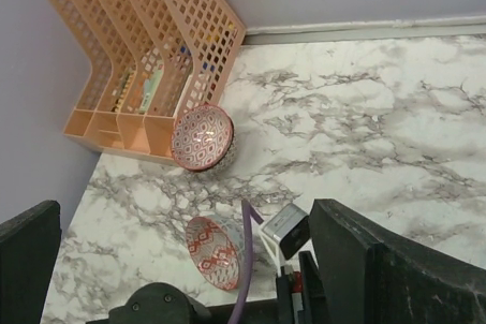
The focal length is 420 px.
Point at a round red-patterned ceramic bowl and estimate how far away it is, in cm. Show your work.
Pixel: (204, 132)
Edge pixels: (195, 170), (209, 104)
Apparent size = sqrt((209 - 195)^2 + (170 - 104)^2) = 67 px
Physical size: about 11.7 cm
Depth = focal length * physical size / apparent size = 420 * 11.7 / 67 = 73.3 cm
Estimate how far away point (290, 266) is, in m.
0.366
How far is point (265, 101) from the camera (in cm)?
76.8
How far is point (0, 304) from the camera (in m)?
0.103
